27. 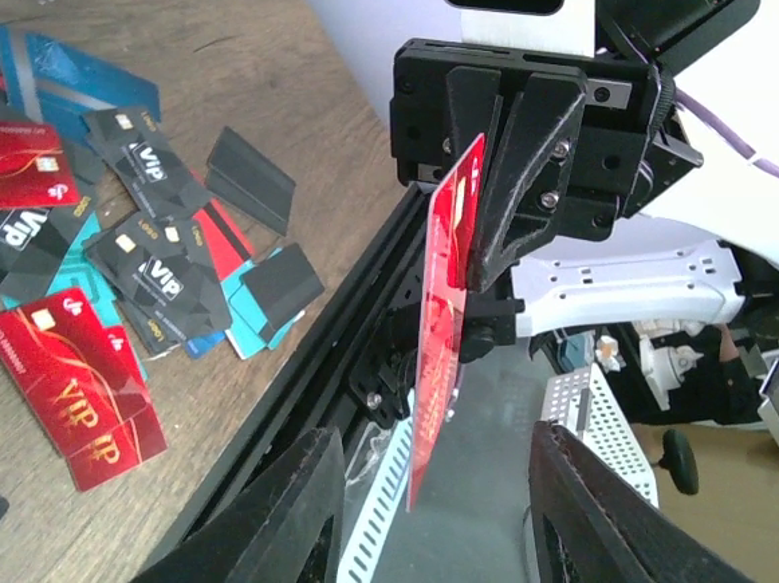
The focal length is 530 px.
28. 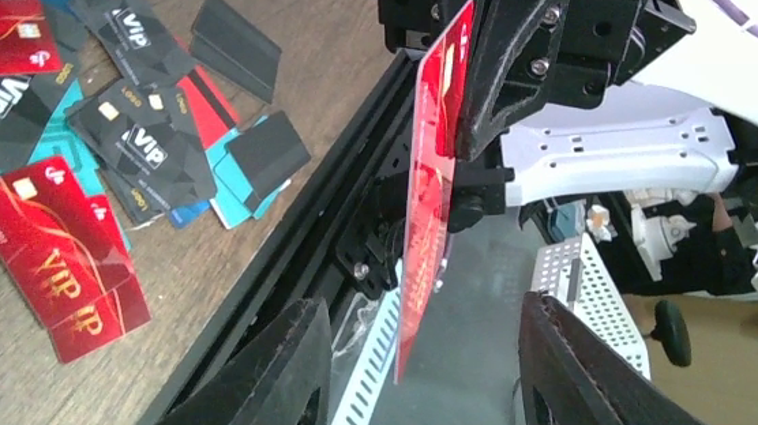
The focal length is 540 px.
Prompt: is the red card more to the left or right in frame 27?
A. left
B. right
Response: A. left

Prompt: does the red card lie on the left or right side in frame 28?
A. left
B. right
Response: A. left

